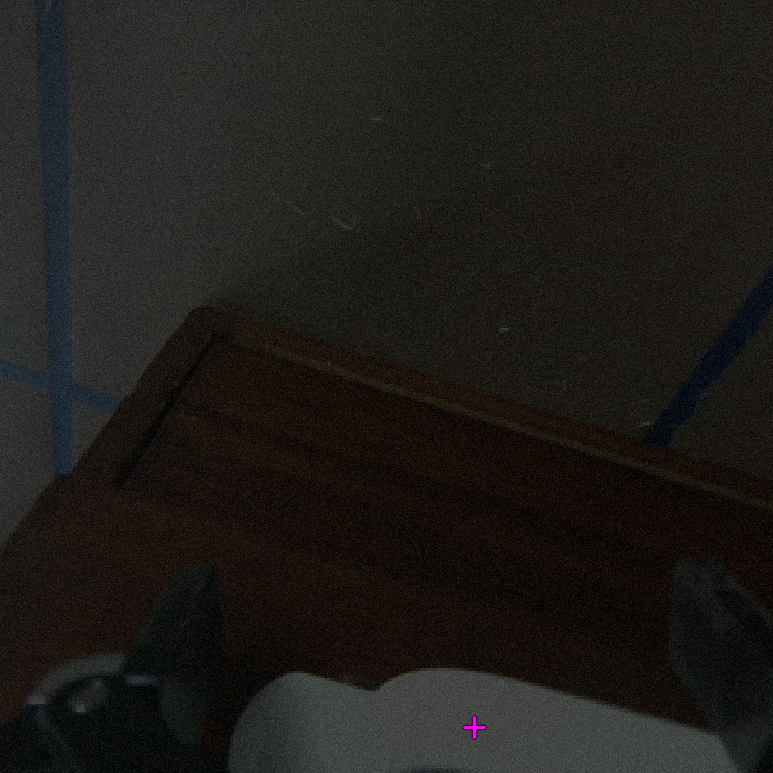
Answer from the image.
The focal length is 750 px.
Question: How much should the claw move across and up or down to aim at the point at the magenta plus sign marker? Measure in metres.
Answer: right 0.008 meters; down 0.044 meters

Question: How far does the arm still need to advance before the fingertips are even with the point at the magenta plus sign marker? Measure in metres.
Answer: roughly 0.008 meters

